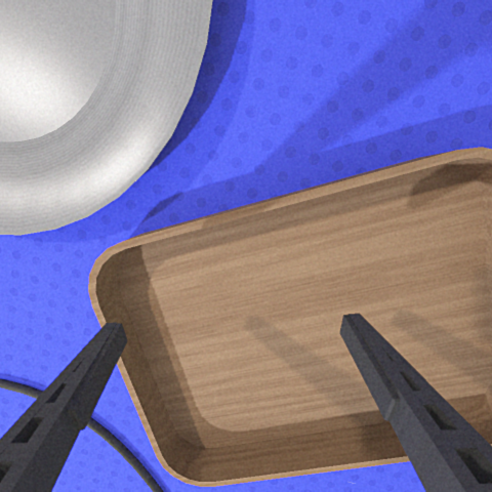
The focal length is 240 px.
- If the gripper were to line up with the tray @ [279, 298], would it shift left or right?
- Right.
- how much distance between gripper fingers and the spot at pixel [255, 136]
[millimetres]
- Around 96 mm.
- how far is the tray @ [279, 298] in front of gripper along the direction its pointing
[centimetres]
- Around 4.5 cm.
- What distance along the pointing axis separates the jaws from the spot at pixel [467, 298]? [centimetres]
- Around 3.9 cm.
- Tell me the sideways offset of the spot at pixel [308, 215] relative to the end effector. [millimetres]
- Right by 41 mm.
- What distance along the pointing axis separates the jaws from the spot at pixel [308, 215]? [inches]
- Around 2.2 in.
